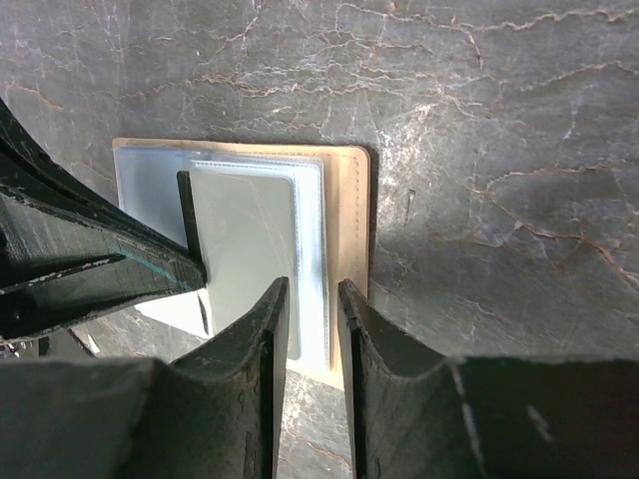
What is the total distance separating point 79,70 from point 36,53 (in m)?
0.050

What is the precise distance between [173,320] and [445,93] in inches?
7.15

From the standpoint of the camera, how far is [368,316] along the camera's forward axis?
103 mm

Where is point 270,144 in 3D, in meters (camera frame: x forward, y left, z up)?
(0.163, 0.020, 0.040)

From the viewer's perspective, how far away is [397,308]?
0.487 ft

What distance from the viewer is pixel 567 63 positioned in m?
0.102

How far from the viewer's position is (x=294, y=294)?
163 millimetres

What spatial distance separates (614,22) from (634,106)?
21 millimetres

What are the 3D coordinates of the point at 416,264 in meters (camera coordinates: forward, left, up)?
(0.140, -0.035, -0.009)

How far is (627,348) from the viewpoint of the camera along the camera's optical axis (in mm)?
111

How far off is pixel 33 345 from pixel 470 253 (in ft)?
1.302

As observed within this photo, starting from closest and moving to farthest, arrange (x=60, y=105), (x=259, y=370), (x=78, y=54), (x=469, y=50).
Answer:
(x=259, y=370)
(x=469, y=50)
(x=78, y=54)
(x=60, y=105)

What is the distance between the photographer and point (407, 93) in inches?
4.99

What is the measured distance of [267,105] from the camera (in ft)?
0.520

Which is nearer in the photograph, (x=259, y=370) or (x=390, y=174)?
(x=259, y=370)

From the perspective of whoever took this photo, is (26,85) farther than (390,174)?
Yes

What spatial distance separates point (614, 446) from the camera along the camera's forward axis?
0.097 feet

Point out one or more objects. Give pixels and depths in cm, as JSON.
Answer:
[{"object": "card", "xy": [245, 239], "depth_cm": 16.7}]
